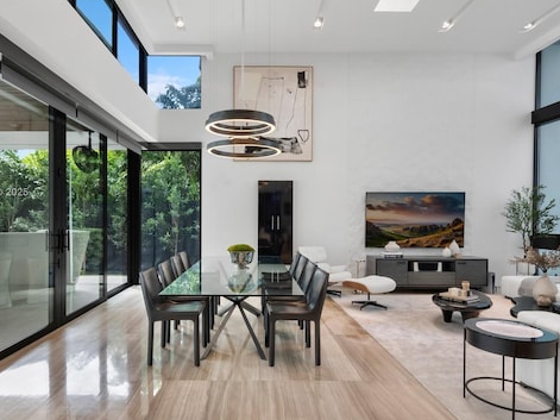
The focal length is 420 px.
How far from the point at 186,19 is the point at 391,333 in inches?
211

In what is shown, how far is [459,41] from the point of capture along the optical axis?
24.3 ft

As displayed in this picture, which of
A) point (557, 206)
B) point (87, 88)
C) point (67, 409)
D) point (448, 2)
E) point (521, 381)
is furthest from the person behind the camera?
point (557, 206)

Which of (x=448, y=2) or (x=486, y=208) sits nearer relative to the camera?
(x=448, y=2)

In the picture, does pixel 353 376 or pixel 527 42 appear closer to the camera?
pixel 353 376

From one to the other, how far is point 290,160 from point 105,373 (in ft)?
16.6

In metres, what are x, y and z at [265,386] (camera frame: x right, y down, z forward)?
(-0.12, 1.38, 3.36)

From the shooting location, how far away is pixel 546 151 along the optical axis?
7.74 meters

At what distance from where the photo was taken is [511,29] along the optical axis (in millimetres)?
6922

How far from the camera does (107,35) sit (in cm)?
546

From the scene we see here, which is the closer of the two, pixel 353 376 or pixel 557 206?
pixel 353 376

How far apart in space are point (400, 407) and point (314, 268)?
1.49 metres

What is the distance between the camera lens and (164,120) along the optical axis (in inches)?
302

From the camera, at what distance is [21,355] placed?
387 cm

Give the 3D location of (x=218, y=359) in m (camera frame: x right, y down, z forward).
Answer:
(-0.57, 1.37, 3.89)

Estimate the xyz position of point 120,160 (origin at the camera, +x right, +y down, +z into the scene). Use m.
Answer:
(-2.71, -0.85, 6.97)

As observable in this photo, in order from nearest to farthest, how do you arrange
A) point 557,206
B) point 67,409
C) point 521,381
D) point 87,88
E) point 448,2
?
point 67,409 → point 521,381 → point 87,88 → point 448,2 → point 557,206

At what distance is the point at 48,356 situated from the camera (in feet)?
12.7

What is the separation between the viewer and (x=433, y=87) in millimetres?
7927

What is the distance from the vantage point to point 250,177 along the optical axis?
7.74 metres

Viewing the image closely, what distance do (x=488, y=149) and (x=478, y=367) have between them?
17.2 ft

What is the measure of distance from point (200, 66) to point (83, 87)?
12.0ft

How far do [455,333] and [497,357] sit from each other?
0.81m
